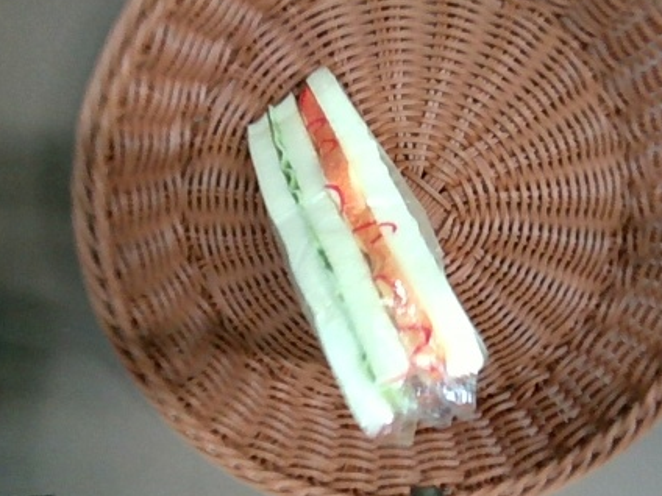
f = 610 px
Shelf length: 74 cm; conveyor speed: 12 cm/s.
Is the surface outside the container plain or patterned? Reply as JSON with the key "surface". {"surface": "plain"}
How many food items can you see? You can see one food item.
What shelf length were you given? The shelf length given is 74 cm.
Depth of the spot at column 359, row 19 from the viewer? 285 millimeters
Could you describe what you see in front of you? A sandwich with white bread and green and orange-red fillings lies in a round, brown woven basket. It is wrapped in clear plastic. The basket rests on a plain greyish surface.
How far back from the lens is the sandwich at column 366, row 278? 217 millimeters
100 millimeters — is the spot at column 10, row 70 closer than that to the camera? no
